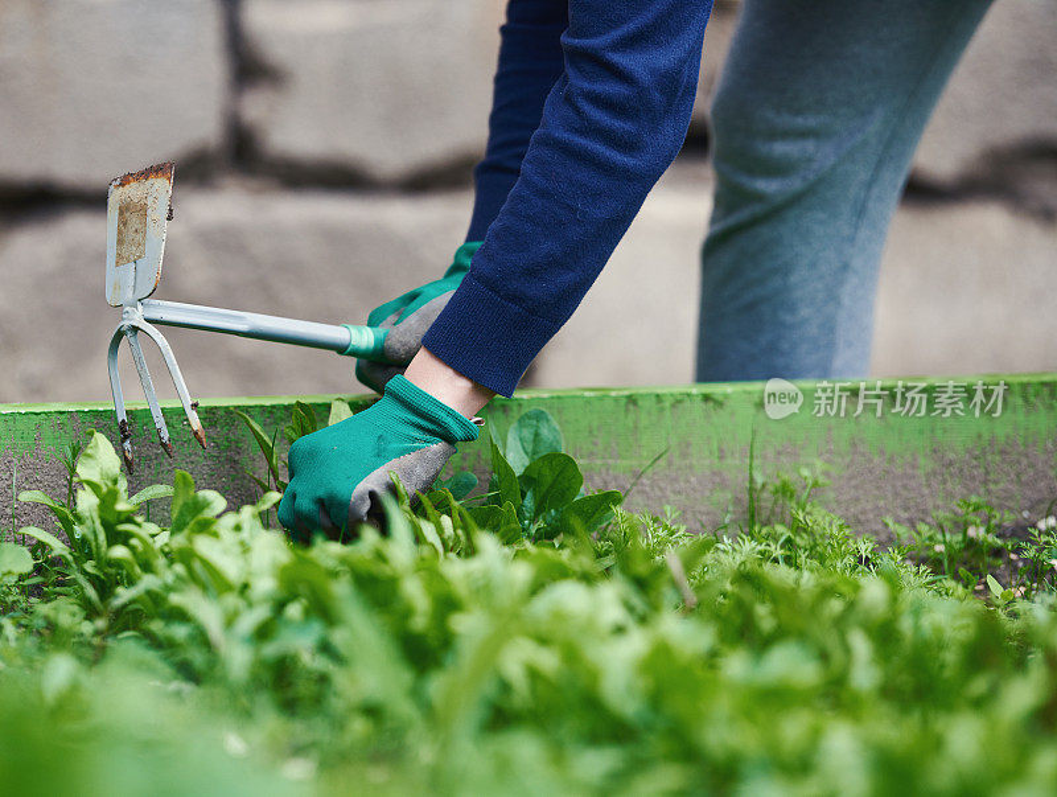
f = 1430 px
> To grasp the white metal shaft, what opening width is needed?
Probably around 2 cm.
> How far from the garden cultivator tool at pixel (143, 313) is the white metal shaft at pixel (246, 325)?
Looks like 8 cm.
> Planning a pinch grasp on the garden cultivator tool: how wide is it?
About 23 cm.
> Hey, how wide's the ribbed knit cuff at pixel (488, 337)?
I'd put it at 8 cm.
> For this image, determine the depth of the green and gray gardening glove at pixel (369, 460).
It's about 105 cm away.
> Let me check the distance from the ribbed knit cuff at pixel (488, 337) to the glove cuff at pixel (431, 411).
About 7 cm.
